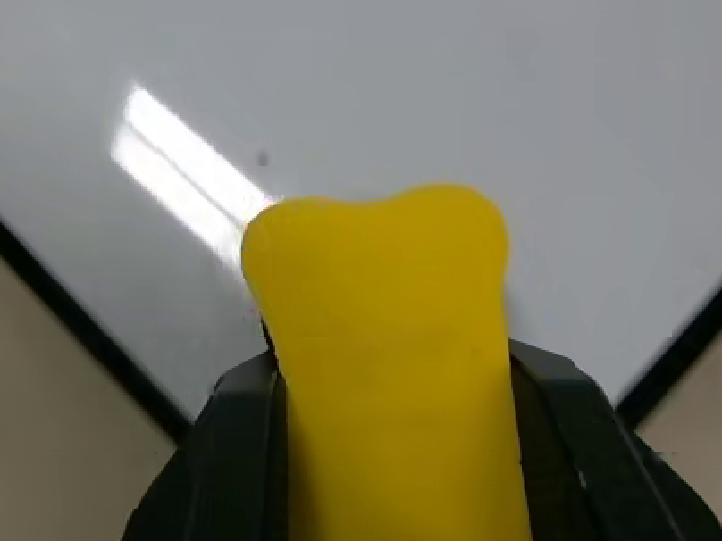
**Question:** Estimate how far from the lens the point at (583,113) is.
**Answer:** About 5.0 inches.

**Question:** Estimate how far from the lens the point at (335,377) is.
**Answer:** About 3.4 inches.

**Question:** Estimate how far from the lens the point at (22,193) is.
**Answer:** About 4.9 inches.

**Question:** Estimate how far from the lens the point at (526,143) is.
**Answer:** About 5.0 inches.

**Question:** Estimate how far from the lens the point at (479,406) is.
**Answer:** About 3.3 inches.

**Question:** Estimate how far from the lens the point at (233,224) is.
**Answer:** About 4.8 inches.

